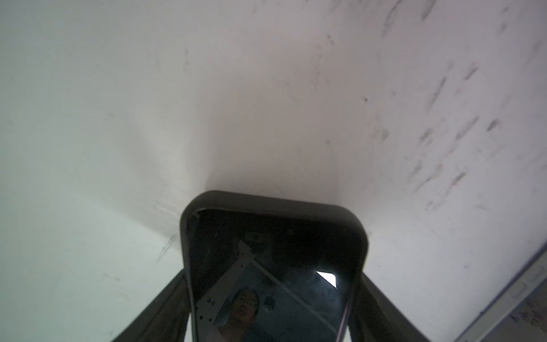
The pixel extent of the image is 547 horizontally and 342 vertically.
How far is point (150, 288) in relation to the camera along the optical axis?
109 mm

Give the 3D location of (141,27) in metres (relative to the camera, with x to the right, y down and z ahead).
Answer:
(-0.048, -0.049, 0.071)

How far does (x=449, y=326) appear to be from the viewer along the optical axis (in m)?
0.14

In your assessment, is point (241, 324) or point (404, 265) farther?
point (404, 265)

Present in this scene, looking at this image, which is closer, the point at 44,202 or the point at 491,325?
the point at 44,202

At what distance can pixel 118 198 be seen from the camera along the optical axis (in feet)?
0.30

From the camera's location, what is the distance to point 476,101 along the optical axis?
90 millimetres

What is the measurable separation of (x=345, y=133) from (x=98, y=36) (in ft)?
0.34

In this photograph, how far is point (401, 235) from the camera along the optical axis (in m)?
0.11

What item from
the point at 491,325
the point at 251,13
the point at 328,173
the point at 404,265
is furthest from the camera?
the point at 491,325

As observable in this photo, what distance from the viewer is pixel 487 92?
8.9 cm

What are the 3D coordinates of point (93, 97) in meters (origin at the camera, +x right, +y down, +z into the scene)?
(-0.070, -0.027, 0.076)

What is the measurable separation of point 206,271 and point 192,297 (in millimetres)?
15

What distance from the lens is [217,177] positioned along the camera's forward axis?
91 millimetres

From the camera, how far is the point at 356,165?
9.5cm

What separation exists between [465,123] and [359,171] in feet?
0.18

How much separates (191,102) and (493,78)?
5.33 inches
